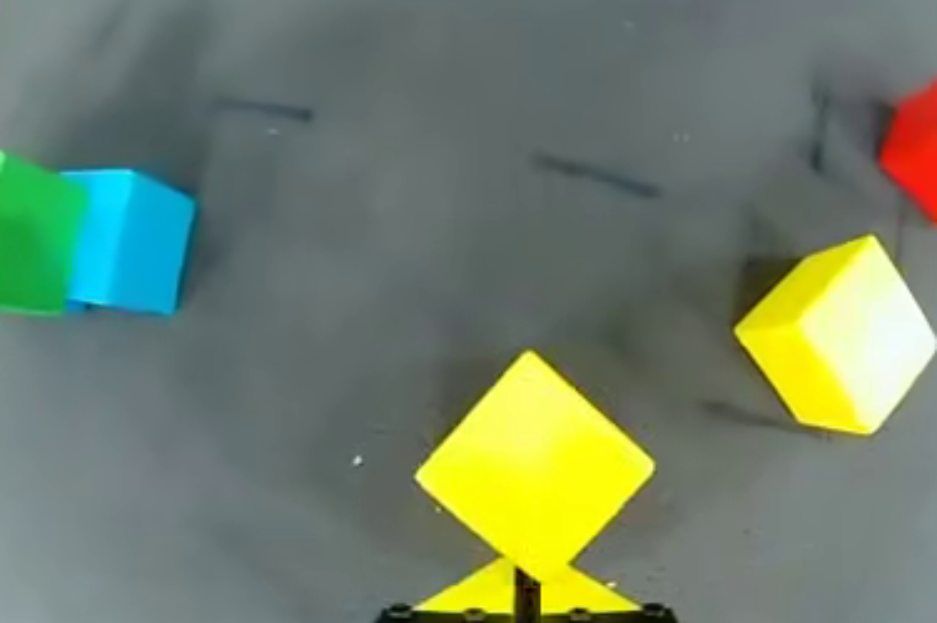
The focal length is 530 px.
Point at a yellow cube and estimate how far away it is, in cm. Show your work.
Location: (534, 472)
Edge pixels: (469, 412), (601, 530)
Apparent size = √((601 - 469)² + (530 - 412)²) = 177 px
Real size ≈ 2.9 cm
Distance from the camera = focal length · real size / apparent size = 530 · 2.9 / 177 = 8.7 cm
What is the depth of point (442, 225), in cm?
11.5
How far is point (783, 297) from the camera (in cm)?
10.9
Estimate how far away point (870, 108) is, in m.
0.124
